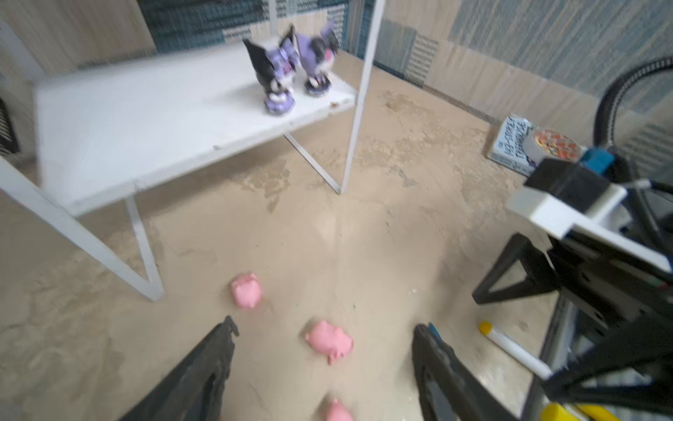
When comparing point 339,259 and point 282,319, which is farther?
point 339,259

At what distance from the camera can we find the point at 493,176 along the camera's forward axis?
1.484ft

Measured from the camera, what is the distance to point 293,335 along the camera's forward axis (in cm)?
27.0

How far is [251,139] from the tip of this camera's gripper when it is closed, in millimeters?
178

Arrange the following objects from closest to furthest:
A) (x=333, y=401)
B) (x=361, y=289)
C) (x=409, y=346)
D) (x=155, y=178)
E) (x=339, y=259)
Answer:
(x=155, y=178) < (x=333, y=401) < (x=409, y=346) < (x=361, y=289) < (x=339, y=259)

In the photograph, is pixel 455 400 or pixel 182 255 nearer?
pixel 455 400

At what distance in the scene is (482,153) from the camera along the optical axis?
49.3 cm

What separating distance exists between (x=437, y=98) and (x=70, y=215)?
0.709m

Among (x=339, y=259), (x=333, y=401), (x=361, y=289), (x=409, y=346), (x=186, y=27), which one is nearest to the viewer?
(x=333, y=401)

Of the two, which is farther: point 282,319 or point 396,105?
point 396,105

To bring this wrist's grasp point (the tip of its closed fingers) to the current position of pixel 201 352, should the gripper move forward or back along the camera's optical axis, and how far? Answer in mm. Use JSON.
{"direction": "back", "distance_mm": 18}

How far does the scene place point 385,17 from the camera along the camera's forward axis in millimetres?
682

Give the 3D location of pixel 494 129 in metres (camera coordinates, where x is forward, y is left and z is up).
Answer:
(0.551, -0.401, 0.162)

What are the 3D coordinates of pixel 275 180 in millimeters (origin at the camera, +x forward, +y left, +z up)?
(409, 83, 38)

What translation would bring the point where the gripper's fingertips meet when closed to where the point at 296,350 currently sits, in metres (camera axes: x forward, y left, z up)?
(0.168, 0.029, -0.101)

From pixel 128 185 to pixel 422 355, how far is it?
0.215 meters

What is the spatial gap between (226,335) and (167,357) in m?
0.230

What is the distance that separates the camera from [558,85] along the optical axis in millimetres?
490

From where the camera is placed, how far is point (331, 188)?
0.406 metres

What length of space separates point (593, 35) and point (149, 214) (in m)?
0.810

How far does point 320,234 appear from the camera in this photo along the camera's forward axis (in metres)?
0.352

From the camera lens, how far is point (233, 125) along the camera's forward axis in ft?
0.737

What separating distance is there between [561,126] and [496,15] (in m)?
0.267

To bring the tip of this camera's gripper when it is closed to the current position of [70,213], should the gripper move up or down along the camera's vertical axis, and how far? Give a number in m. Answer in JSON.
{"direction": "up", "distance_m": 0.044}

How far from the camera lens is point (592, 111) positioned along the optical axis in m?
0.473

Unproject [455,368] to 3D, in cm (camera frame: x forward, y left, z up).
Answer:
(6.8, -3.8, -4.5)

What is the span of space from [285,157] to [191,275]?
0.239 metres
